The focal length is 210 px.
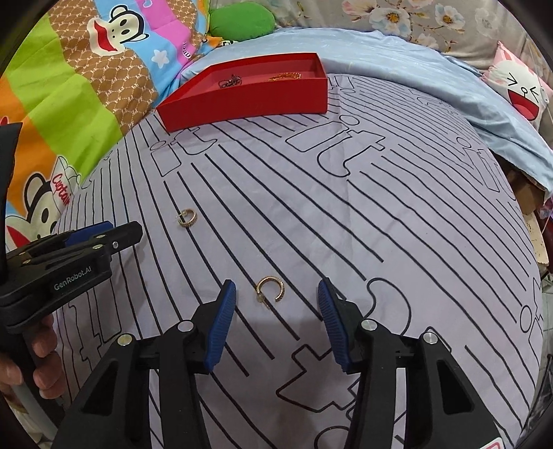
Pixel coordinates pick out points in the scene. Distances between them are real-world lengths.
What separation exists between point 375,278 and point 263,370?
8.9cm

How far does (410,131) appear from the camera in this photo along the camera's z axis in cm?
20.9

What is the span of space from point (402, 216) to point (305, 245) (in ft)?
0.266

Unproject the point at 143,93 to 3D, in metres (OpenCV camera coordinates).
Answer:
(-0.308, -0.321, 0.343)

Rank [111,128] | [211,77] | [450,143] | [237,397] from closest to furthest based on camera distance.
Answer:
1. [237,397]
2. [450,143]
3. [111,128]
4. [211,77]

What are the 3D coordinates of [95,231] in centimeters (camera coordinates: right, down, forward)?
(-17.1, -0.1, 14.8)

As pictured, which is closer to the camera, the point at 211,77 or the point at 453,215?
the point at 453,215

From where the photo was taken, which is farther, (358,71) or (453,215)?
(358,71)

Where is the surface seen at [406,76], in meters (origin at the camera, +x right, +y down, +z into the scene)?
(0.272, -0.330, 0.298)

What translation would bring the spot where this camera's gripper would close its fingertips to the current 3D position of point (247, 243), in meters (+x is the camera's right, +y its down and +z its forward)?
(-0.023, -0.029, 0.025)

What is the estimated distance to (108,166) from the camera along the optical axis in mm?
261

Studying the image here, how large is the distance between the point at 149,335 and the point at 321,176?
188 millimetres

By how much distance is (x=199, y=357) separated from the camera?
6.3 cm

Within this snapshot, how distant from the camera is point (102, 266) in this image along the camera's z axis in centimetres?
9.0

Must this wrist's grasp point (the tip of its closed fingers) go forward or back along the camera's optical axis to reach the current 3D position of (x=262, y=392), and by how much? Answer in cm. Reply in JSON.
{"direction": "back", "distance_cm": 3.2}

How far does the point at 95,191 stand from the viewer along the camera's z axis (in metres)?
0.231

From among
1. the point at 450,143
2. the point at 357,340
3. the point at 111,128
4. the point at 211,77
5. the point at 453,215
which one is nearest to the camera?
the point at 357,340

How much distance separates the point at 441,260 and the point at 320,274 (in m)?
0.093

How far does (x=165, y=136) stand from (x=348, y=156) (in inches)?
10.54

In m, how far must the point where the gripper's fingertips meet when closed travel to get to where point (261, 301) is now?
0.012

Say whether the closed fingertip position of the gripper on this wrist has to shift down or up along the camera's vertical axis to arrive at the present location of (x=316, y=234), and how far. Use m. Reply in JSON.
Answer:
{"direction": "up", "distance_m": 0.035}

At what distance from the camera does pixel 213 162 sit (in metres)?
0.211

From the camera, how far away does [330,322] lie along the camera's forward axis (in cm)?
9.2

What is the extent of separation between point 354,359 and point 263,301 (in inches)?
2.97

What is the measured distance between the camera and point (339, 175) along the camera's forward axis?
0.177 metres

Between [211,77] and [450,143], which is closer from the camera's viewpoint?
[450,143]

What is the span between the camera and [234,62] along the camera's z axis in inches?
14.15
